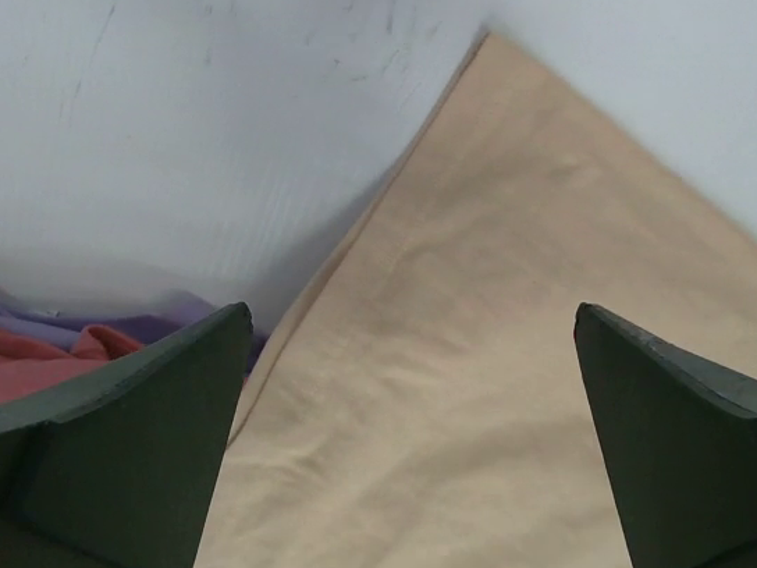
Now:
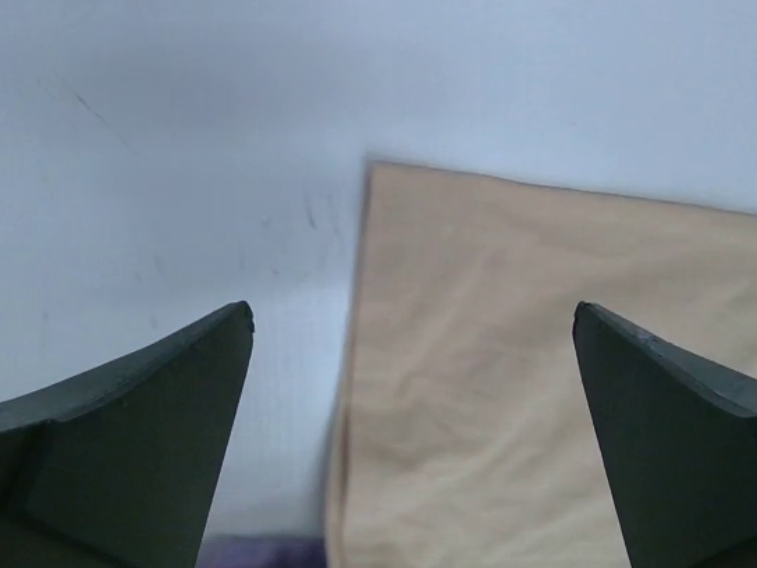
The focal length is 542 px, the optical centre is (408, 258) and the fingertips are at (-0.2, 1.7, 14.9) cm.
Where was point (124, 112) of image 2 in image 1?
out of view
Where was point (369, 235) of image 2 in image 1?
[452, 97]
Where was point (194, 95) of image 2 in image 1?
out of view
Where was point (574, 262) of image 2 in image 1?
[628, 217]
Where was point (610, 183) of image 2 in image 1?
[680, 164]
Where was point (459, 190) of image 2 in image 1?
[553, 95]
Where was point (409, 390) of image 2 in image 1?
[418, 260]
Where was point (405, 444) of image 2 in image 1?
[385, 308]
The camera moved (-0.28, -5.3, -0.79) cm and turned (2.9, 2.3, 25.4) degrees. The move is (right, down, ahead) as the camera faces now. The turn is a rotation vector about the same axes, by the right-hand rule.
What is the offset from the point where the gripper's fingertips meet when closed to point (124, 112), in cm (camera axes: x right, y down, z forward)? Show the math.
Match in image 1: out of view, so can't triangulate
Depth: about 22.9 cm
Right of the camera = (x - centre x) * depth / focal length = (124 - 408) * 22.9 / 542 = -12.0 cm
Down from the camera = (y - centre y) * depth / focal length = (112 - 258) * 22.9 / 542 = -6.2 cm
From the fingertips = (right, down, depth) - fingertips = (-12.0, -6.2, 22.9) - (-0.2, 1.7, 14.9) = (-11.8, -7.9, 8.0) cm
Between the fingers? no
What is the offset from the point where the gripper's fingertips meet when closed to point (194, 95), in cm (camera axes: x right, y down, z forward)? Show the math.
Match in image 1: out of view, so can't triangulate
Depth: about 23.2 cm
Right of the camera = (x - centre x) * depth / focal length = (194 - 408) * 23.2 / 542 = -9.2 cm
Down from the camera = (y - centre y) * depth / focal length = (95 - 258) * 23.2 / 542 = -7.0 cm
From the fingertips = (right, down, depth) - fingertips = (-9.2, -7.0, 23.2) - (-0.2, 1.7, 14.9) = (-9.0, -8.7, 8.3) cm
Between the fingers? no
